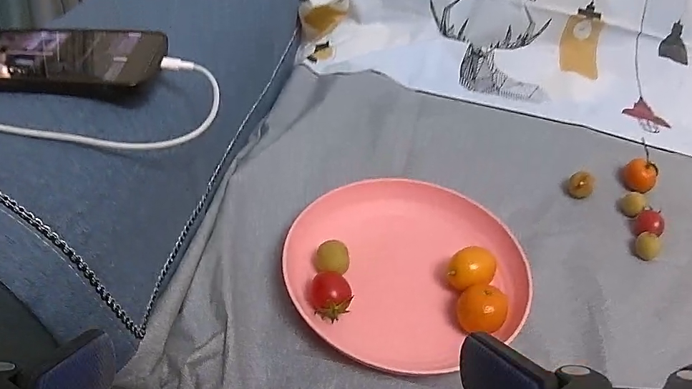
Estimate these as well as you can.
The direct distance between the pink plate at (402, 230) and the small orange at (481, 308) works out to 11.0 cm.
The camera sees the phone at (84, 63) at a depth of 34.1 cm.
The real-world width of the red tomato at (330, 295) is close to 3.1 cm.
